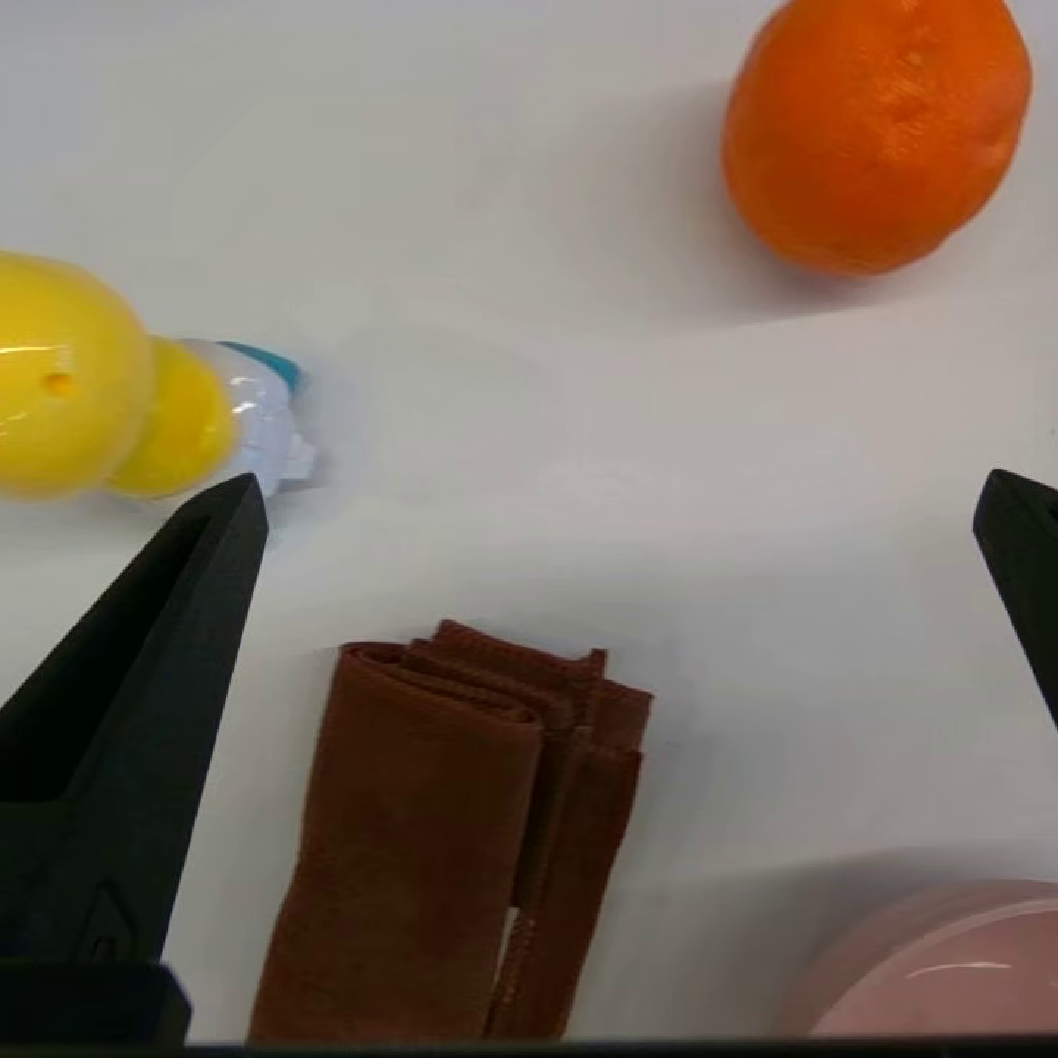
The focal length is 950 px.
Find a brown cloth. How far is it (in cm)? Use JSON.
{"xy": [479, 732], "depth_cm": 23.4}
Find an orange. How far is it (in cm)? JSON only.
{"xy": [883, 83], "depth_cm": 21.3}
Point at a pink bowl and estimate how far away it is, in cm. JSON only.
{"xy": [989, 957], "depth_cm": 25.9}
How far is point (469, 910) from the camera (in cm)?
24.3
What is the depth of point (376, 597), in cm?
28.2
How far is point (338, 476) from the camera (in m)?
0.283
